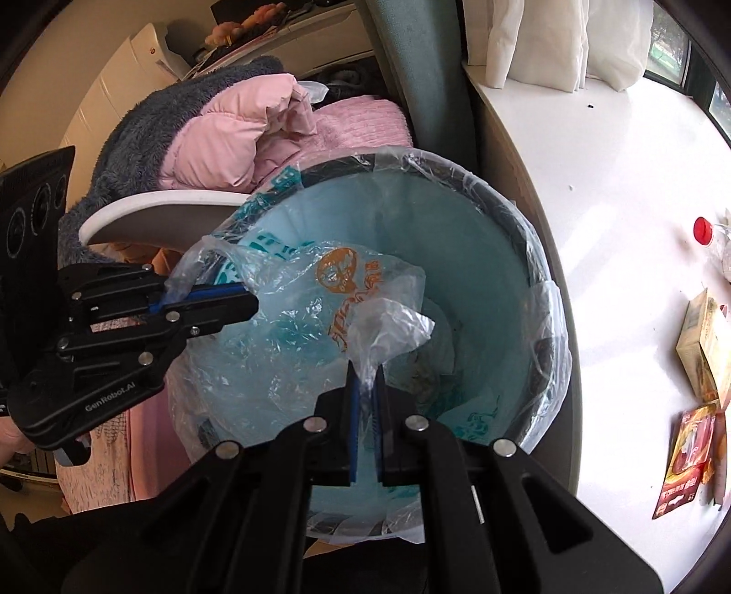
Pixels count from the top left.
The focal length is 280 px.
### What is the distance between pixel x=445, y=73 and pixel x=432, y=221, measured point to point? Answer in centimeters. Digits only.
37.7

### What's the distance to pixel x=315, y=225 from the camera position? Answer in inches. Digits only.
9.2

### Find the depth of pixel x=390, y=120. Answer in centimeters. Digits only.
39.7

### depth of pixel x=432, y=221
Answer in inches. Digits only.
7.6

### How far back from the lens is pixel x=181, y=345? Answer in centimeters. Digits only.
10.9

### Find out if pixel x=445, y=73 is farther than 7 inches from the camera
Yes

